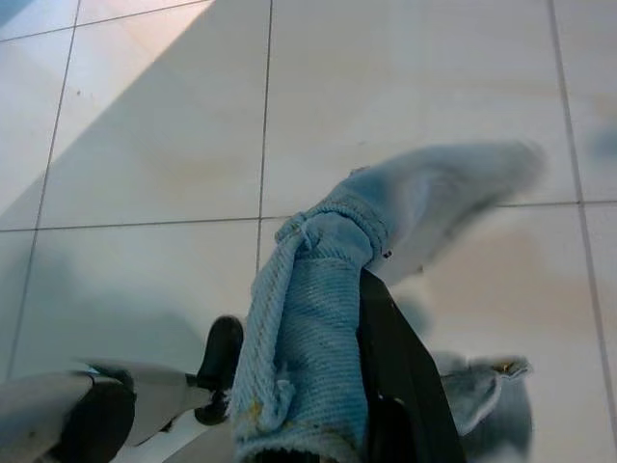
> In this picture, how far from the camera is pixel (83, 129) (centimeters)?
approximately 93.5 cm
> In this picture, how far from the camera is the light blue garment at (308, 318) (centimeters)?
approximately 6.9 cm
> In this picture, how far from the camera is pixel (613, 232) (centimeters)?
approximately 60.4 cm
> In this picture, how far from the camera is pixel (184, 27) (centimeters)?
approximately 91.9 cm
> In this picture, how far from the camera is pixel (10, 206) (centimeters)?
approximately 94.9 cm
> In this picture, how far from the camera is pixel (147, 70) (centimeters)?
approximately 92.4 cm
